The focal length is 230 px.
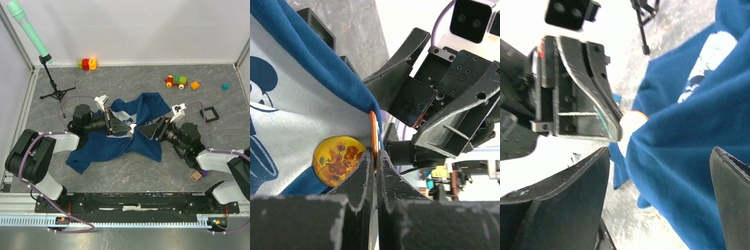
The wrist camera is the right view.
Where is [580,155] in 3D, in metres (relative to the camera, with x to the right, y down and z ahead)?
(-0.135, 0.094, 0.735)

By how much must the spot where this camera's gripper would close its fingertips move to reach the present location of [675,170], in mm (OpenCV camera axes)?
(12, 15, 5)

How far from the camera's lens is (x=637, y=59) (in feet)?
1.871

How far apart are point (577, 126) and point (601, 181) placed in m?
0.115

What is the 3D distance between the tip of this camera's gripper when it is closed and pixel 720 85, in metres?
0.074

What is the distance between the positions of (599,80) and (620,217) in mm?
284

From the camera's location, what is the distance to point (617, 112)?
199 millimetres

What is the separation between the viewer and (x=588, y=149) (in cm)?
68.6

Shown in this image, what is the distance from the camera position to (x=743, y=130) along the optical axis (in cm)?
16.9

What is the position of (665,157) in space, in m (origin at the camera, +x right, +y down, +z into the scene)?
(0.029, 0.023, 0.156)

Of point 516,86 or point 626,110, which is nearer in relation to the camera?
point 516,86

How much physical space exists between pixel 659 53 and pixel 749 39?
0.320 metres

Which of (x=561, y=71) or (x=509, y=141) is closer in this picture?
(x=561, y=71)

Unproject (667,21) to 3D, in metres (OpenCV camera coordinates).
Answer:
(0.094, -0.229, 0.488)

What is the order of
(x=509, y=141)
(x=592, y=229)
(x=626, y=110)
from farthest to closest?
(x=626, y=110), (x=509, y=141), (x=592, y=229)

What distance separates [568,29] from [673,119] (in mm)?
169

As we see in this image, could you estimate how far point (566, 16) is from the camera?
0.245 metres

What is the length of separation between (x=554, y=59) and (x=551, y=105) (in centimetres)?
4.7

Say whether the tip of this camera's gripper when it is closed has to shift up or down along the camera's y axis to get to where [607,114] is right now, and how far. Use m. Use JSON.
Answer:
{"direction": "up", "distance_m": 0.026}

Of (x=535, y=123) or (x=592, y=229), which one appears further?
(x=535, y=123)

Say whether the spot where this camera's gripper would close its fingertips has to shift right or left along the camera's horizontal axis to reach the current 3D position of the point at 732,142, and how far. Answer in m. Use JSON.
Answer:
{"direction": "right", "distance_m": 0.062}

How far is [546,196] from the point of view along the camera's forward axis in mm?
76

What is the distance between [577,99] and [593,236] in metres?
0.148

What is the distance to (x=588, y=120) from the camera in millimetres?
220

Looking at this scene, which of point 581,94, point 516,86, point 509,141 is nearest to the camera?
point 581,94

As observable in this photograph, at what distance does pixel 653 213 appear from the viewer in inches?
13.24

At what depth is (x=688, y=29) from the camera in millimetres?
405
